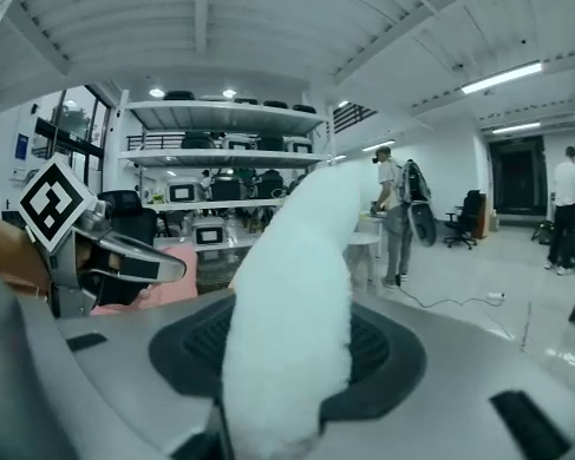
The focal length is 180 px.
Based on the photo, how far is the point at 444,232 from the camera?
364.2 centimetres

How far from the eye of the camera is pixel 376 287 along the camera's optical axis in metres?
1.944

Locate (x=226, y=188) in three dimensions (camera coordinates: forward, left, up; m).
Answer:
(1.505, 0.550, 0.364)

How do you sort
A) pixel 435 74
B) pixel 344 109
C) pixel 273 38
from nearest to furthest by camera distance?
pixel 273 38, pixel 435 74, pixel 344 109

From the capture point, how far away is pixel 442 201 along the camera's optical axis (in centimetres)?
363.0

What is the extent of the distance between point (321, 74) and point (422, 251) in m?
3.469

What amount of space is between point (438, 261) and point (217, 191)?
3.249 m

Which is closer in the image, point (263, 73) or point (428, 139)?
point (263, 73)

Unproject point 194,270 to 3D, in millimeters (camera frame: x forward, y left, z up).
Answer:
(635, 351, -162)

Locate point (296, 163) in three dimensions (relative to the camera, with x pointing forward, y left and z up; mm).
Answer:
(1912, -108, 751)

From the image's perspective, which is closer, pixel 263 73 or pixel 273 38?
pixel 273 38

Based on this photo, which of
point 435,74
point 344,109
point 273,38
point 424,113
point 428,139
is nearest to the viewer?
point 273,38

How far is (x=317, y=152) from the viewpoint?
6.551 ft

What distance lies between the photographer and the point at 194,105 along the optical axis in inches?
45.36

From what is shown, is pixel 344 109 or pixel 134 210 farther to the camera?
pixel 344 109

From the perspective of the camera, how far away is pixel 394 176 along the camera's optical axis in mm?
1651

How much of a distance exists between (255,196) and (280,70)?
1808 millimetres

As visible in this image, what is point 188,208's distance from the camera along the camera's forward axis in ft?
4.247

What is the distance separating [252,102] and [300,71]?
3.768 feet

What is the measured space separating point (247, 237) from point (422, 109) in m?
4.194

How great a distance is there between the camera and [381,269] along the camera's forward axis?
7.925ft

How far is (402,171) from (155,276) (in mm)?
2050

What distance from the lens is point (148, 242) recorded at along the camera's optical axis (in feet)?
3.570
